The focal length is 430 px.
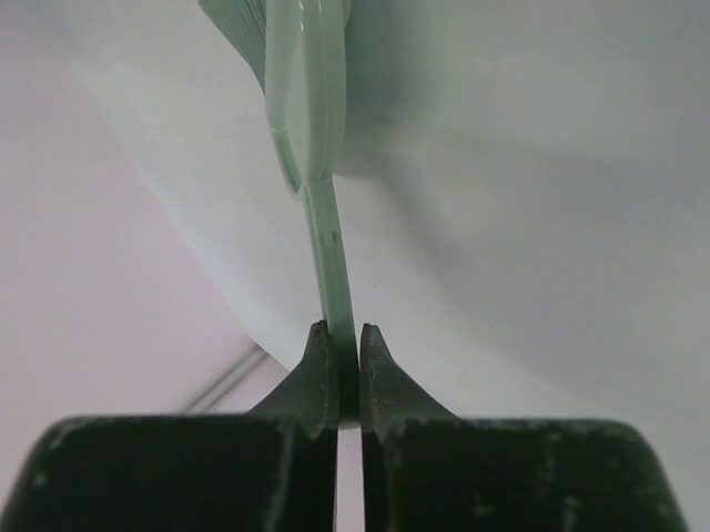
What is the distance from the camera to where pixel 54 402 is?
57.7 centimetres

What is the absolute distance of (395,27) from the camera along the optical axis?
13.0 cm

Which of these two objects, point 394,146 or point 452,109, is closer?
point 452,109

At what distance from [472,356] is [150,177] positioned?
0.430m

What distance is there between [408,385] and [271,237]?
257 millimetres

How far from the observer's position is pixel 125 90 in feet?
1.153

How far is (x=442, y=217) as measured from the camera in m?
0.173

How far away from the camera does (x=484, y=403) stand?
25.4 centimetres

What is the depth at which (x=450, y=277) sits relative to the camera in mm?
195

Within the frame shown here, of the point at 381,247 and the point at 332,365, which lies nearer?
the point at 332,365

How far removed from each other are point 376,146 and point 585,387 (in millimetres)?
130

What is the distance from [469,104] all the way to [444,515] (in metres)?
0.123

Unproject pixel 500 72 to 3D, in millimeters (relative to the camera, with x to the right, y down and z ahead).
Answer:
(38, -53, 116)

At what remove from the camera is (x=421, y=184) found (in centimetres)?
16.9

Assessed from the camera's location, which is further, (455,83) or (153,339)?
(153,339)

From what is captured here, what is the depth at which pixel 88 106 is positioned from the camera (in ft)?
1.560

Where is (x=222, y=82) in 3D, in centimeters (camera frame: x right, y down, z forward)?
(-7.3, -10.0, 23.0)

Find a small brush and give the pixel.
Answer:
[305, 99]
